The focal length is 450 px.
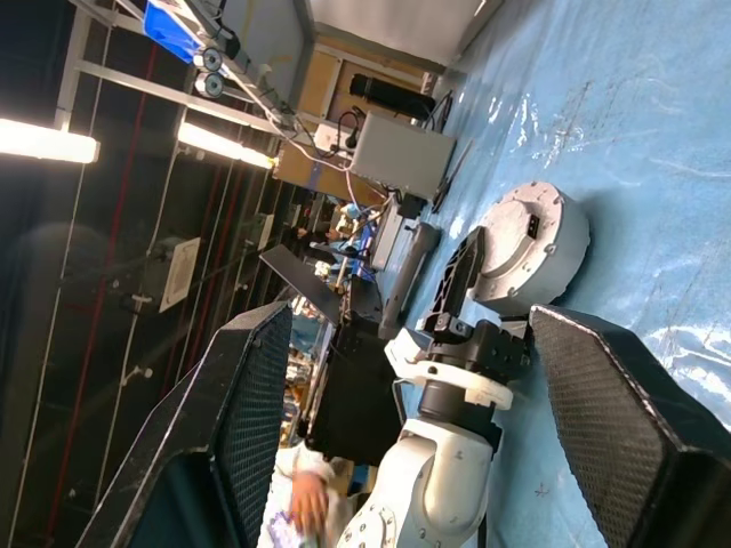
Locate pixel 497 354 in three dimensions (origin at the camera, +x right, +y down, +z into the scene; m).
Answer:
(0.083, 0.047, 0.273)

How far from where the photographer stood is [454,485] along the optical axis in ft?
0.83

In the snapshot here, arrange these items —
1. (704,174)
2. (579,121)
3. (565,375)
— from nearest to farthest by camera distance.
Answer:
(565,375)
(704,174)
(579,121)

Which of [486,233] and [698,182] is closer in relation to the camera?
[698,182]

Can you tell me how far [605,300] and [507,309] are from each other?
7.1cm

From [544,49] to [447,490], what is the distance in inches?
17.69

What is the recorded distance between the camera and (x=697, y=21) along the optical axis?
0.784ft

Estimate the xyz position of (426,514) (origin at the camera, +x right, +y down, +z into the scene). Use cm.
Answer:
(3.6, 13.2, 24.8)

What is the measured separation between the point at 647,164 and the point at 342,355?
0.59m

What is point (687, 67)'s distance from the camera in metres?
0.23

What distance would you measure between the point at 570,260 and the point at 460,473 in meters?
0.14

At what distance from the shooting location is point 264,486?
0.08 metres

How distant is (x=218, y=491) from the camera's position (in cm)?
6.2

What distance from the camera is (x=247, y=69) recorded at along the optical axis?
2.576 ft

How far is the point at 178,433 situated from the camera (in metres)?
0.06

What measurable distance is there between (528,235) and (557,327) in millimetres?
189

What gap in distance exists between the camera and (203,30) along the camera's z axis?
0.61 m

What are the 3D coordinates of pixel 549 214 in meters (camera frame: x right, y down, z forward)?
(0.112, -0.037, 0.266)

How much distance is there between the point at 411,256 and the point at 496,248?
44.1cm

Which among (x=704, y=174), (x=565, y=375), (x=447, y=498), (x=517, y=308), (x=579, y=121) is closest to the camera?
(x=565, y=375)

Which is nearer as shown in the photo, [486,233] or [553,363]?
[553,363]

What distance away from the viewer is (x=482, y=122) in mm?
657

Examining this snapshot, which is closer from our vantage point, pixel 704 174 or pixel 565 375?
pixel 565 375
